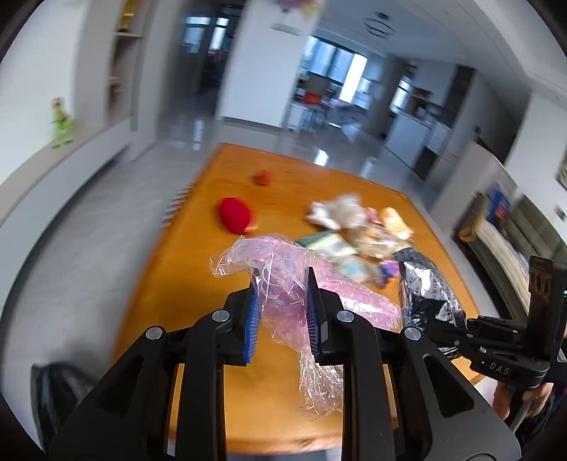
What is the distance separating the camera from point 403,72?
3585 mm

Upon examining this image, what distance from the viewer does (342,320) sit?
0.235 feet

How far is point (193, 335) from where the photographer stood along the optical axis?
62 mm

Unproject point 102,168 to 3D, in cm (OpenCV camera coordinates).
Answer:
(-123.7, -39.1, 106.4)

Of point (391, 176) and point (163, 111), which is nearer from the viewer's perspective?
point (163, 111)

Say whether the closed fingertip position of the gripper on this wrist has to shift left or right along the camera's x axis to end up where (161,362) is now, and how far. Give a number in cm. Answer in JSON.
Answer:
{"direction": "left", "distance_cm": 3.9}

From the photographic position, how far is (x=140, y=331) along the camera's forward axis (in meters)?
0.198

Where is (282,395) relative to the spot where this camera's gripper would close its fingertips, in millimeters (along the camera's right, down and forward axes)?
(-2, 158, 64)

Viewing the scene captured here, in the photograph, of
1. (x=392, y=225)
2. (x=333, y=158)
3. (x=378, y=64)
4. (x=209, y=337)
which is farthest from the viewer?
(x=378, y=64)

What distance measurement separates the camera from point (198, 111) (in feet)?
8.289

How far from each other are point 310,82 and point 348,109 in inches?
54.90

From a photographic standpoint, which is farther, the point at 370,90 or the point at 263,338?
the point at 370,90

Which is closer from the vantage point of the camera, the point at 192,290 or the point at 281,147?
the point at 192,290

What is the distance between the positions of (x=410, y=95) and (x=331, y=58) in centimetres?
195.2

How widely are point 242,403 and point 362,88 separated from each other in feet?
18.349

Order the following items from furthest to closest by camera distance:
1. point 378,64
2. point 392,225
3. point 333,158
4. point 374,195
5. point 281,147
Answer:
1. point 378,64
2. point 333,158
3. point 281,147
4. point 374,195
5. point 392,225

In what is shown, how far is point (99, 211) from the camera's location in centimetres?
82.0

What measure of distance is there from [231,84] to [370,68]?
3.767 meters

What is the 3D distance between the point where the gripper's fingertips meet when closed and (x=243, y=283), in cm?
19.0

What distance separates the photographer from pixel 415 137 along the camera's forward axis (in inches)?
133.01

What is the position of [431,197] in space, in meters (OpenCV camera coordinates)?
(2.151, -0.428, 2.665)

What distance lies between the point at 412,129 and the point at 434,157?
863mm

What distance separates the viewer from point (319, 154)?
8.029 feet

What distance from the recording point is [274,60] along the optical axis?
6.565ft

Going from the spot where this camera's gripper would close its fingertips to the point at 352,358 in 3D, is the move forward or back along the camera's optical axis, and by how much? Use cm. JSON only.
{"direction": "back", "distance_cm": 7.7}

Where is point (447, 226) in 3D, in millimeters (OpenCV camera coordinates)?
(1644, -5, 1771)

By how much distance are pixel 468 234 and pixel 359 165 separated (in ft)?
5.267
